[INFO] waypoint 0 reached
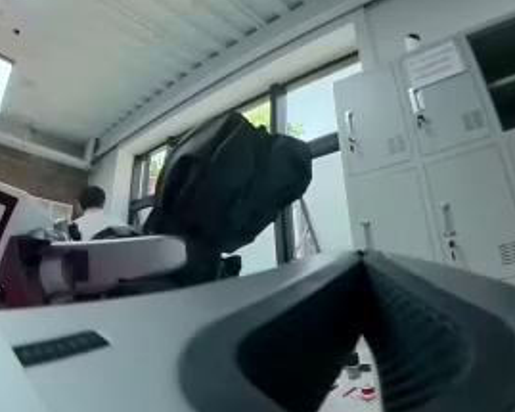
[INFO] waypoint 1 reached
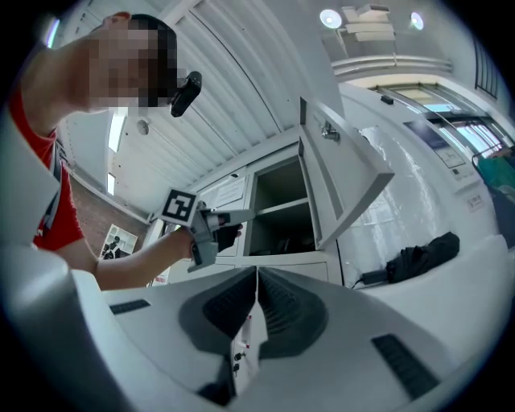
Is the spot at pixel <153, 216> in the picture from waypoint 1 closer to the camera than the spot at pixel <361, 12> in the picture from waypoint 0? no
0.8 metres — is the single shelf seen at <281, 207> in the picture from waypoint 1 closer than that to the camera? yes
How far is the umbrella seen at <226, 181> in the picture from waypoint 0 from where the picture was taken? 0.22 metres
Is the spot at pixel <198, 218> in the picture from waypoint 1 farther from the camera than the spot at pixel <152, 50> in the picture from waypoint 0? no
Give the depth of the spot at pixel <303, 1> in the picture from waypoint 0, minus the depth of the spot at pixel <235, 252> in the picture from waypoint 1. 1.39 metres
